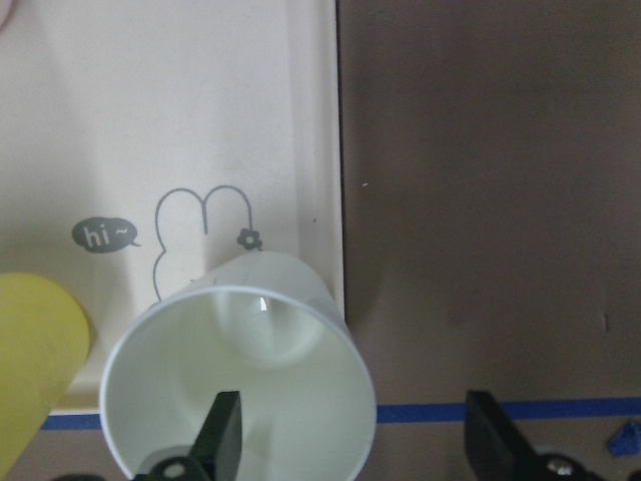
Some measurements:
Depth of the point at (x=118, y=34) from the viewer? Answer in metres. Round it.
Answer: Roughly 0.19 metres
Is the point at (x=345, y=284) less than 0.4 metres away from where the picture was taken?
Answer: Yes
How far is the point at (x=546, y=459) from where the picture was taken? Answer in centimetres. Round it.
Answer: Roughly 11 centimetres
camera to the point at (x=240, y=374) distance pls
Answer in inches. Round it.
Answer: Roughly 8 inches
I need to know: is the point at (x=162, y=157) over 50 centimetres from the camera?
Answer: No
